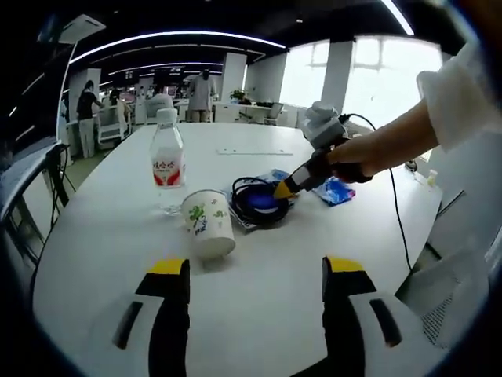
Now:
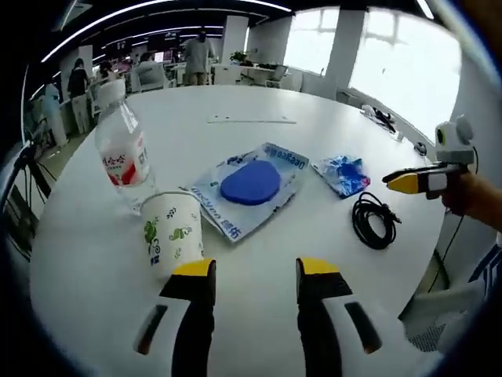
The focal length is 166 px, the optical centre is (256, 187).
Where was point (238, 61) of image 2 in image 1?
[237, 99]
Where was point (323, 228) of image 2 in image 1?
[318, 225]
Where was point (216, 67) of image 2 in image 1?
[217, 105]
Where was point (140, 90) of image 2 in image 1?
[145, 123]
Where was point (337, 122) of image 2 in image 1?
hidden
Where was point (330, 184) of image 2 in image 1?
[320, 196]
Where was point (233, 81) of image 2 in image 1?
[232, 119]
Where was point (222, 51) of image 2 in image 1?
[222, 89]
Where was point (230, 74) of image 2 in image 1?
[229, 112]
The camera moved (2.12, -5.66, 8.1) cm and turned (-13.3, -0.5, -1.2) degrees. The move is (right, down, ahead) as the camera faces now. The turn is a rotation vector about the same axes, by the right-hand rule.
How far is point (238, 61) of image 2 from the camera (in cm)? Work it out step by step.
Same point in image 1: (237, 99)
Lens distortion: too large to triangulate
Depth by eye ≈ 275.7 cm
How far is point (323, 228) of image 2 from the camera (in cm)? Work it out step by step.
Same point in image 1: (318, 225)
Lens distortion: too large to triangulate
Depth by eye ≈ 23.1 cm
